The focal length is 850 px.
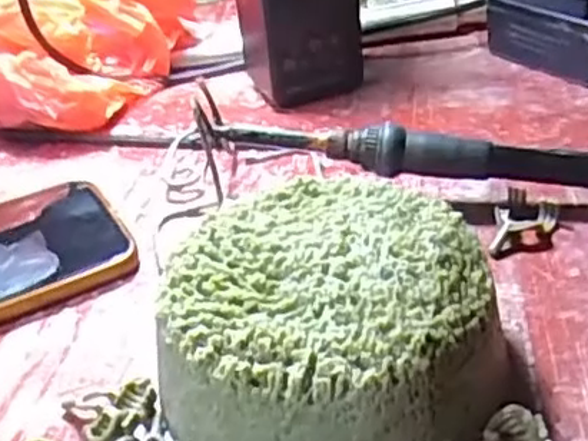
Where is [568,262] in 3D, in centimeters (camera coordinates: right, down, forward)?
(10.2, 1.6, 31.7)

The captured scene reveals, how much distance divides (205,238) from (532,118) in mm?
206

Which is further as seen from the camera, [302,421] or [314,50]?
[314,50]

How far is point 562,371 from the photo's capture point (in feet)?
0.894

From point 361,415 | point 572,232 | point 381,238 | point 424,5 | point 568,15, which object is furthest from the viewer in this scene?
point 424,5

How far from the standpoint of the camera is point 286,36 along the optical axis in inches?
16.65

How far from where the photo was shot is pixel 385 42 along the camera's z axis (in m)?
0.502

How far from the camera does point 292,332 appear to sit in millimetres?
238

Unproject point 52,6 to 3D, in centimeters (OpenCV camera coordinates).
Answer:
(-12.6, -11.1, 43.4)

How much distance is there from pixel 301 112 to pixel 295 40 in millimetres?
38

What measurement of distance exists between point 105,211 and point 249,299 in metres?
0.139

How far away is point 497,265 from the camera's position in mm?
321

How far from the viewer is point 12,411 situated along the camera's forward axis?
11.20 inches

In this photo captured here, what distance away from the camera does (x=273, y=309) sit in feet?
0.809

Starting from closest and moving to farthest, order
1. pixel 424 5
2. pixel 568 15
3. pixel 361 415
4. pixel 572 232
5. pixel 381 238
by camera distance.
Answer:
pixel 361 415
pixel 381 238
pixel 572 232
pixel 568 15
pixel 424 5

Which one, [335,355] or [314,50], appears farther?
[314,50]

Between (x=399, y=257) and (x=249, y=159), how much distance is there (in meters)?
0.162

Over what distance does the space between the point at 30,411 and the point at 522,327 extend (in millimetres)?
167

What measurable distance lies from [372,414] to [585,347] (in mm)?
91

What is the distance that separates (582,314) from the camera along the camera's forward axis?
293mm

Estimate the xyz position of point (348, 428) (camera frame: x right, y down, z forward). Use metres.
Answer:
(0.014, 0.055, 0.229)

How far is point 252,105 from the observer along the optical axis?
1.506 ft

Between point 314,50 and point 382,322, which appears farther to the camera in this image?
point 314,50
